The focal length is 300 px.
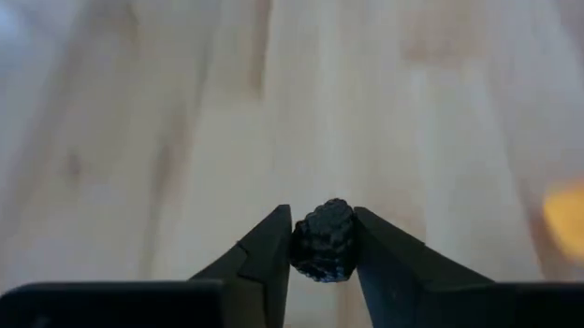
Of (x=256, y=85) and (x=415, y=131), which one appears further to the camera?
(x=256, y=85)

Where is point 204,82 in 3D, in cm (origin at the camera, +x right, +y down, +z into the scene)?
(-6.0, -5.6, 20.8)

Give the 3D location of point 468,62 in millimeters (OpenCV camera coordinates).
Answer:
(102, -59, 174)

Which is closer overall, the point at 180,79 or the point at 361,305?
the point at 361,305

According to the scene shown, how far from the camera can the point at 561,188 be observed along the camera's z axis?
0.448 ft

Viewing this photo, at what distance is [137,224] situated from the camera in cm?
17.1

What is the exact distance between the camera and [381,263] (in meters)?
0.076

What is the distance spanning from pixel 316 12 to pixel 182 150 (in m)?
0.135

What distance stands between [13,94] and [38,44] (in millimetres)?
55

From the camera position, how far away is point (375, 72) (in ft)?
0.602

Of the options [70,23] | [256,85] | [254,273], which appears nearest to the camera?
[254,273]

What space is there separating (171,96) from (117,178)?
6.4 centimetres

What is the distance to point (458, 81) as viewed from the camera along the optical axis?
0.170 m

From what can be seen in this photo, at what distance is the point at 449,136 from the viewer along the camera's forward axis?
0.516 feet

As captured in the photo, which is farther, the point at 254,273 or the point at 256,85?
the point at 256,85

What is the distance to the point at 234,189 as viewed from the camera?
168 millimetres

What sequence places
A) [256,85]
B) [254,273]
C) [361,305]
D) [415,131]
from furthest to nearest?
[256,85], [415,131], [361,305], [254,273]

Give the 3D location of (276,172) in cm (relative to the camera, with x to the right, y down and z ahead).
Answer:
(-0.9, 0.5, 16.8)

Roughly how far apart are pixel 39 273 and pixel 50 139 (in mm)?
95

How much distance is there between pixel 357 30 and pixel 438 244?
5.63 inches

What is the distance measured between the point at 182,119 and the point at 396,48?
0.469 feet

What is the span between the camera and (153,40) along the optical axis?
0.238m

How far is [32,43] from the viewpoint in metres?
0.268
